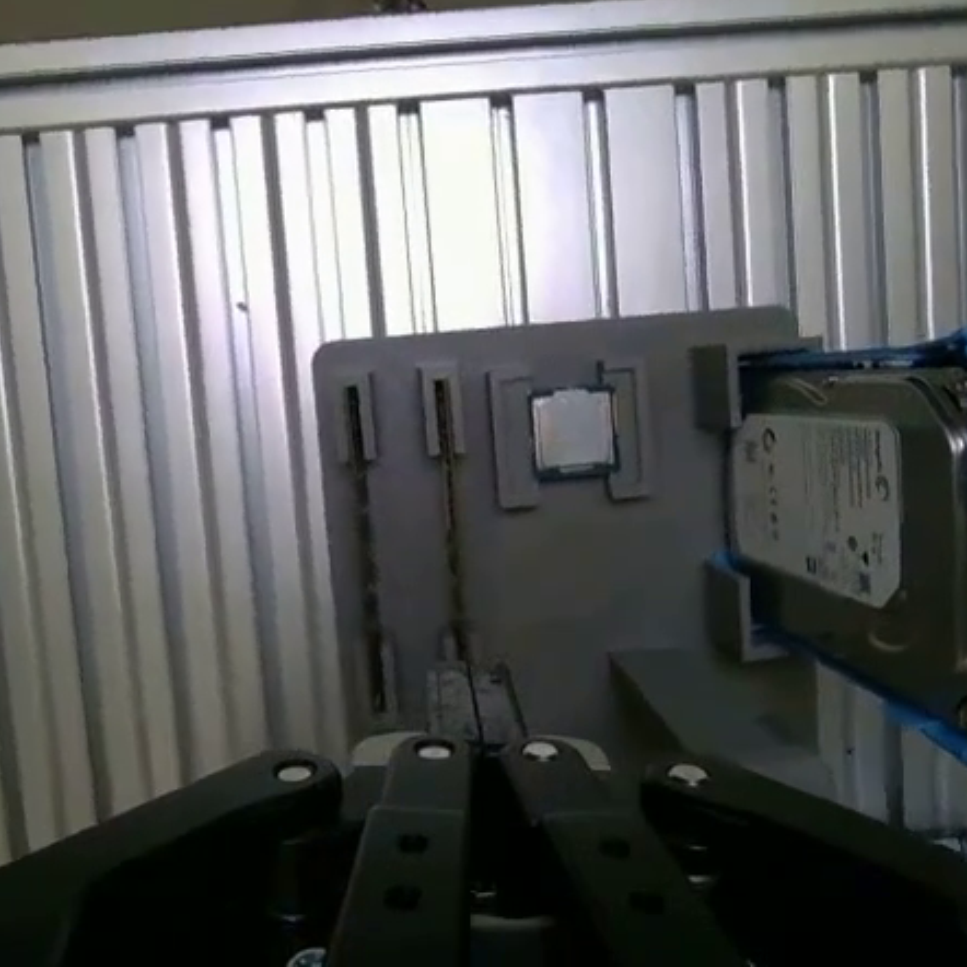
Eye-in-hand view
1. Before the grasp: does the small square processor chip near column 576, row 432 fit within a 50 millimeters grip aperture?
yes
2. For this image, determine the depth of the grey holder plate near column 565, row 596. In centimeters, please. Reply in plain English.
Looking through the camera, the grey holder plate near column 565, row 596 is about 37.1 centimeters away.
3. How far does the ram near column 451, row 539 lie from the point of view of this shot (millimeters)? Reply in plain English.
The camera sees the ram near column 451, row 539 at a depth of 364 millimeters.
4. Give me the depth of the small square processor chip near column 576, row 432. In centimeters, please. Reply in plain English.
The small square processor chip near column 576, row 432 is at a depth of 35.5 centimeters.
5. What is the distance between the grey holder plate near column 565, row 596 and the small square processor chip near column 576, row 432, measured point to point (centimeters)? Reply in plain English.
Taking depth into account, the grey holder plate near column 565, row 596 and the small square processor chip near column 576, row 432 are 7.2 centimeters apart.
